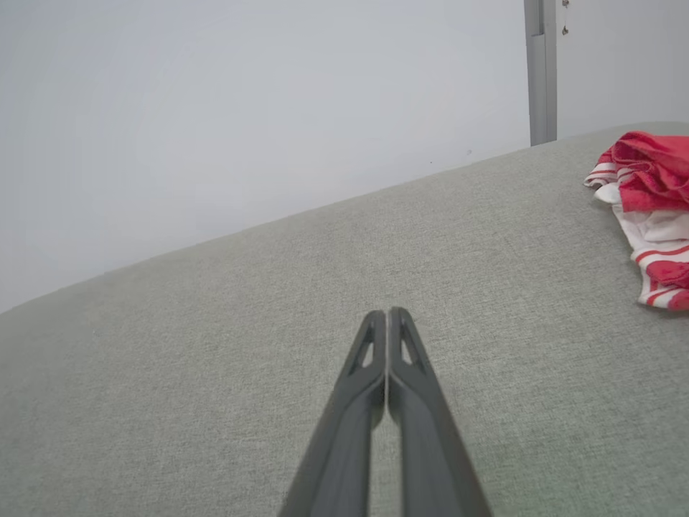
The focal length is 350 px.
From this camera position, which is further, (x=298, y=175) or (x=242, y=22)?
(x=298, y=175)

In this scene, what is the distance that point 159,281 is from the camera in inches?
16.73

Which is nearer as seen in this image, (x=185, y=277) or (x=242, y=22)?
(x=185, y=277)

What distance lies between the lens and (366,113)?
0.572 metres

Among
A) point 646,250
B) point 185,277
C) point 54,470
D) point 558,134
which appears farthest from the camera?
point 558,134

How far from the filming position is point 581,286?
8.00 inches

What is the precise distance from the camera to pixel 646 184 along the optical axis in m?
0.198

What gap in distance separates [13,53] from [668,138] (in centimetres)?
78.8

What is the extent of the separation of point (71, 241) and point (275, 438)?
29.42 inches

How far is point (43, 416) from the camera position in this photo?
293mm

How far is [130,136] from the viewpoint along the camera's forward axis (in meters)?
0.612

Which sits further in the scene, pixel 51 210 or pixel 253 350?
pixel 51 210

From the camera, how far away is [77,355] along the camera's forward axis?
35.1cm

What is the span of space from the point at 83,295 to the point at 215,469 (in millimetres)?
406

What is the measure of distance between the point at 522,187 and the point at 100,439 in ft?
1.281

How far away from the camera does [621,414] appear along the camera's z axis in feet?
0.484

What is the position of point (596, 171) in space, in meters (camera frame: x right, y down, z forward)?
(0.217, -0.075, 0.282)

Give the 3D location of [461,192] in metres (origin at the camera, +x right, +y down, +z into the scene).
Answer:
(0.120, -0.068, 0.353)

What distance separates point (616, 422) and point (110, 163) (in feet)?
2.500

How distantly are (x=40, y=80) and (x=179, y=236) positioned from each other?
31.3 centimetres

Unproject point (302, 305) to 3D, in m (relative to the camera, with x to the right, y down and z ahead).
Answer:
(-0.032, 0.037, 0.283)

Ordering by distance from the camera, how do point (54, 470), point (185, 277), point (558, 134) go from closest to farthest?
1. point (54, 470)
2. point (185, 277)
3. point (558, 134)

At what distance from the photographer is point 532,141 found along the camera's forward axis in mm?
593
